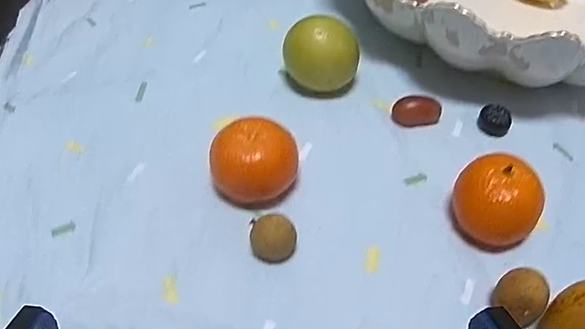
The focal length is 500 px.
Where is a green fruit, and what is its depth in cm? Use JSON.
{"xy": [320, 48], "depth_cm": 29.1}
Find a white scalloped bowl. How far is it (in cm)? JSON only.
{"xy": [567, 36], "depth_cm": 22.8}
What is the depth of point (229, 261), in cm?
23.7
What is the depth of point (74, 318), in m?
0.218
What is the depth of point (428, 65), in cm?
33.1
